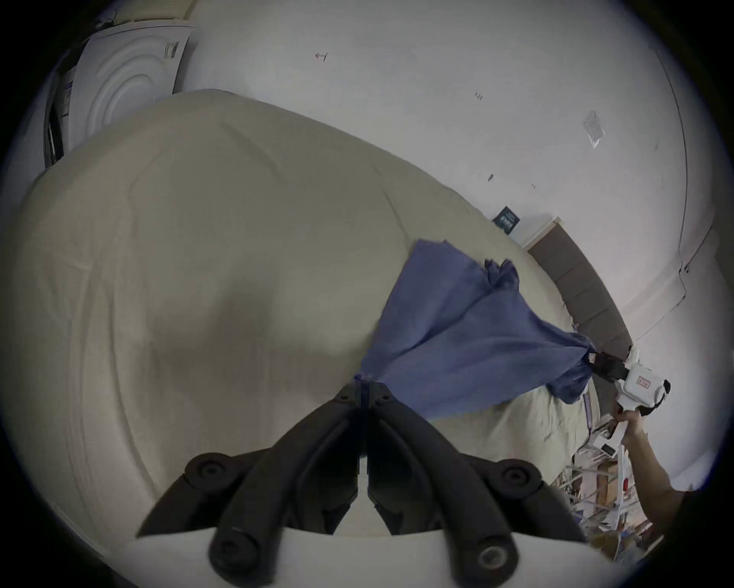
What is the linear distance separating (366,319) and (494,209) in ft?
4.036

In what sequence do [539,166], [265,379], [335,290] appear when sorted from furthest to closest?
1. [539,166]
2. [335,290]
3. [265,379]

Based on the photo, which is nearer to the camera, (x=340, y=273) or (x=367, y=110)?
(x=340, y=273)

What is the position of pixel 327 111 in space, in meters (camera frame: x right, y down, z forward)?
(-0.168, -0.759, 0.680)

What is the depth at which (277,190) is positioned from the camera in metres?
0.263

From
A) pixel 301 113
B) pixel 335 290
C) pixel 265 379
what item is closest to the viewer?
pixel 265 379

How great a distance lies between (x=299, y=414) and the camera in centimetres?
13.6

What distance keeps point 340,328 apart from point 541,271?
51.37 inches

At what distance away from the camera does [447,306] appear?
11.04 inches

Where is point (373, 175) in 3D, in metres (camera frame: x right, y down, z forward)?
(0.014, -0.289, 0.474)

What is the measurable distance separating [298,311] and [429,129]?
984 mm

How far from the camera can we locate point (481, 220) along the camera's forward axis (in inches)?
32.19

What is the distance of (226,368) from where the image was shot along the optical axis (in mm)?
127

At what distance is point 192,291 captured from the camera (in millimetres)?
142

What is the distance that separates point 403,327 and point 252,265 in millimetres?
163

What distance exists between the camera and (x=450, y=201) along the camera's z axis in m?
0.724

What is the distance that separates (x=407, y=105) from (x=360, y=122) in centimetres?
21.5

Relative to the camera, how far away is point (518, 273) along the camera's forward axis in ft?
2.200

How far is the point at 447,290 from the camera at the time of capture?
297mm

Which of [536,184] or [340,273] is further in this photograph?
[536,184]

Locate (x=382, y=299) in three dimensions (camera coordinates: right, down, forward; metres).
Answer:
(0.017, 0.006, 0.243)

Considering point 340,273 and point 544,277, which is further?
point 544,277

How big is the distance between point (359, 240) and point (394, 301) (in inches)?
3.90
